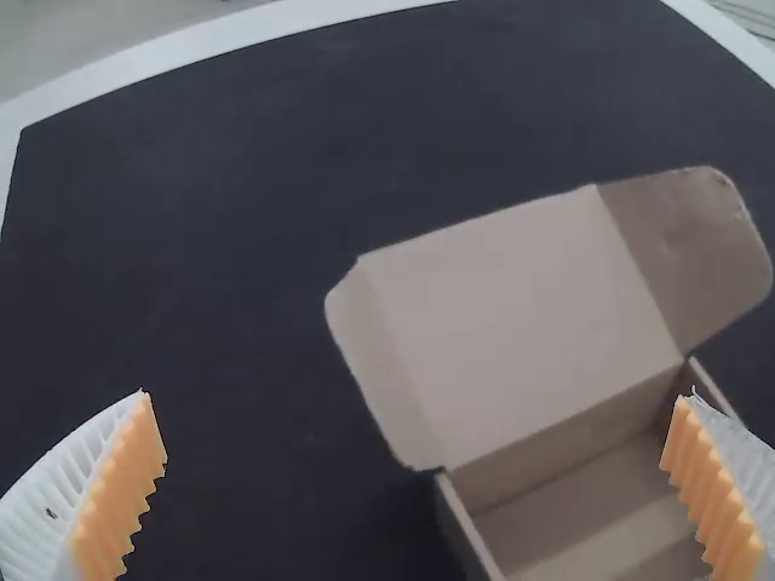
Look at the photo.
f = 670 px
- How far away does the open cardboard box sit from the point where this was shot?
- 0.368 m
